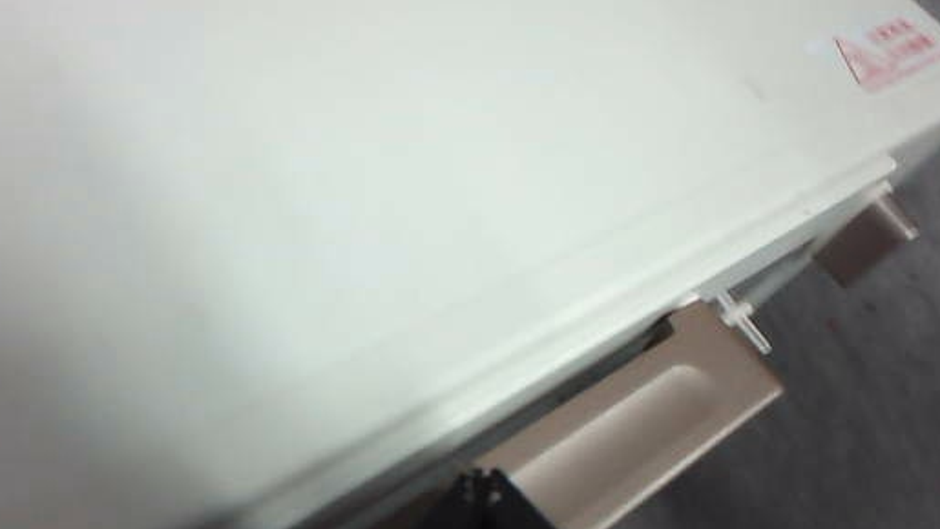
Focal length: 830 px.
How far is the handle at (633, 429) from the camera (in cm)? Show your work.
Actual size ≈ 2.2 cm
Opposite edges: (598, 385), (672, 478)
Size in the image = √((672 - 598)² + (478 - 385)²) = 119 px
Distance from the camera = focal length × actual size / size in the image = 830 × 2.2 / 119 = 15.3 cm
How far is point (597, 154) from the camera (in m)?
0.174
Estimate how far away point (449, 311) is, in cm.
14.3
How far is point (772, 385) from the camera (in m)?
0.169
